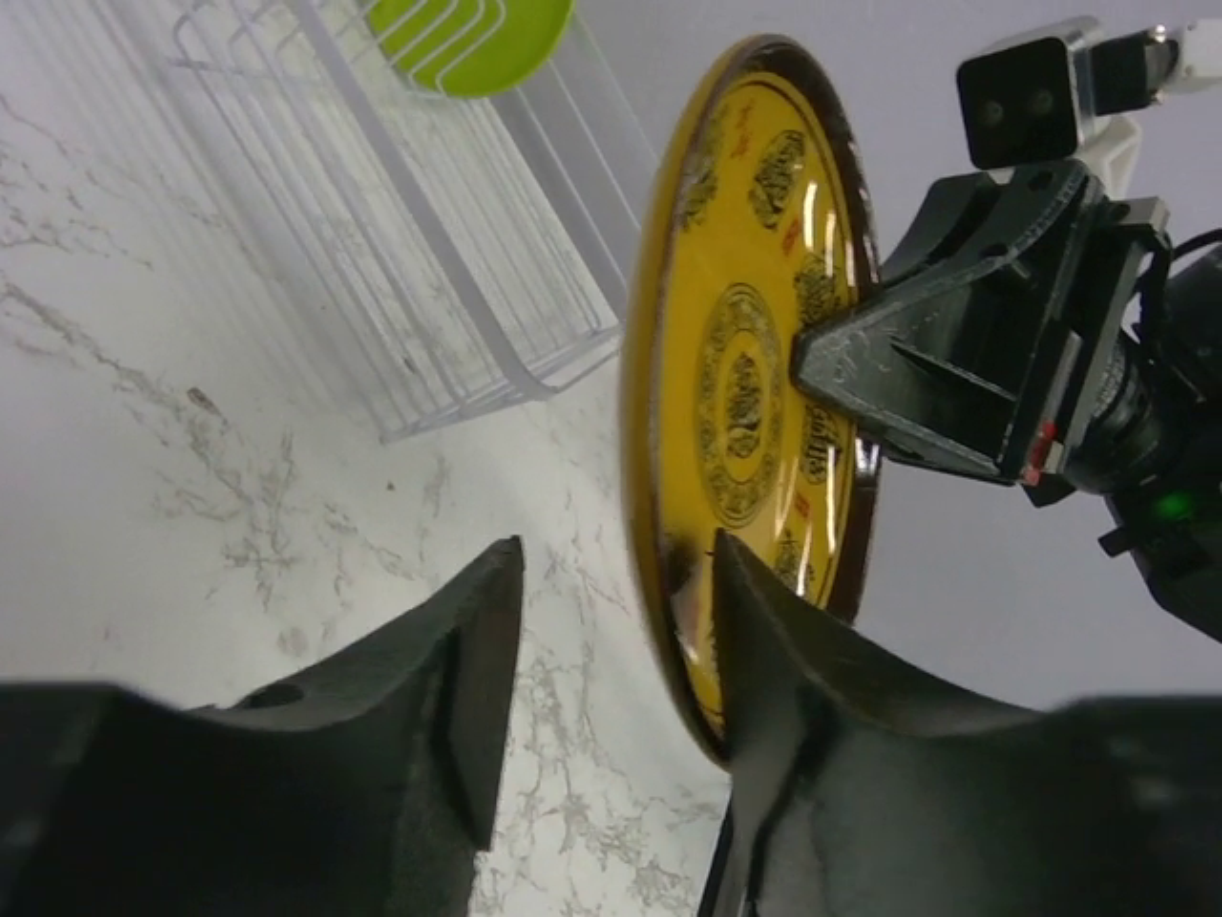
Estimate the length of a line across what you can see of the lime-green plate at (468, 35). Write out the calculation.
Physical size ~ 12.5 cm
Opposite edges: (380, 49), (554, 49)
Apparent size = 554 - 380 = 174 px
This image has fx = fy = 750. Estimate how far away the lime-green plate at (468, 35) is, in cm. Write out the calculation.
Depth = focal length * physical size / apparent size = 750 * 12.5 / 174 = 53.9 cm
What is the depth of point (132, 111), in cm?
33.3
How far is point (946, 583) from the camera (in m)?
0.722
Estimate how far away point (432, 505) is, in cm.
39.3
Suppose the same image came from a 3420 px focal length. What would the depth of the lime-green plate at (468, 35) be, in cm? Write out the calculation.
Depth = focal length * physical size / apparent size = 3420 * 12.5 / 174 = 245.7 cm
